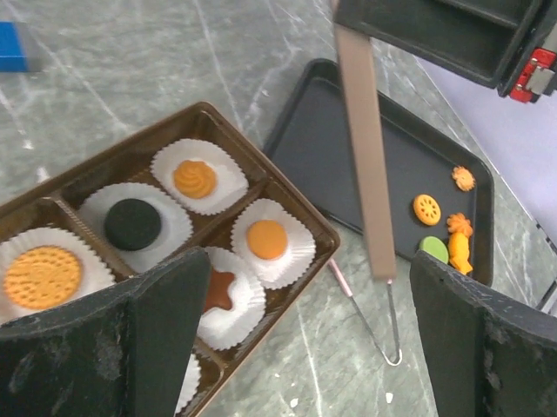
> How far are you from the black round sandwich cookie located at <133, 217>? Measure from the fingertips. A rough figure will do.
242 millimetres.
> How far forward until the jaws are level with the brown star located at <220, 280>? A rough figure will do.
88 millimetres.
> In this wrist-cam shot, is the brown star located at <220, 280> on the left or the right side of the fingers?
Left.
